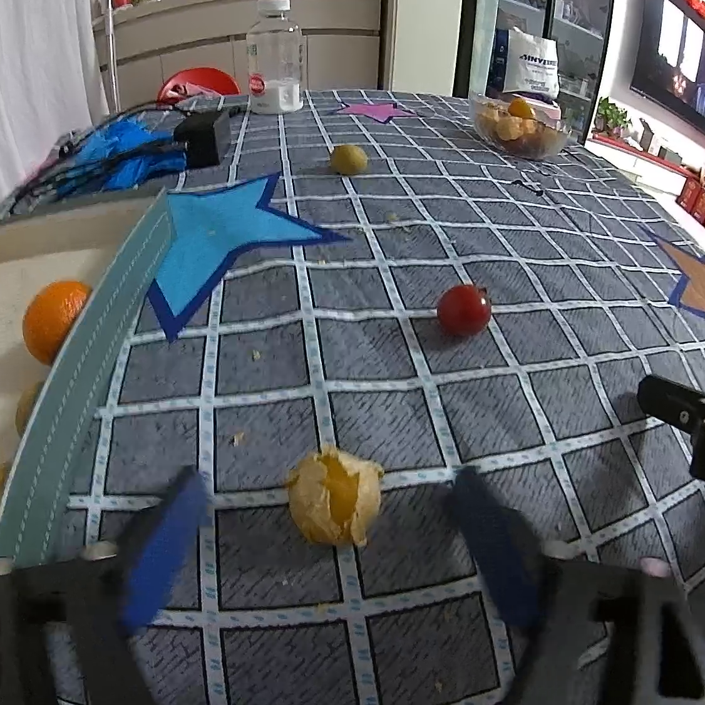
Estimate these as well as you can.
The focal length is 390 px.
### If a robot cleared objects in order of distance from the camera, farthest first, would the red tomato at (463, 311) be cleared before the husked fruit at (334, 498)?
yes

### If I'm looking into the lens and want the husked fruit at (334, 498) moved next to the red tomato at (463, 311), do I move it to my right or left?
left

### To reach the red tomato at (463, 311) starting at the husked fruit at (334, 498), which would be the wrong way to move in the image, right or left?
left

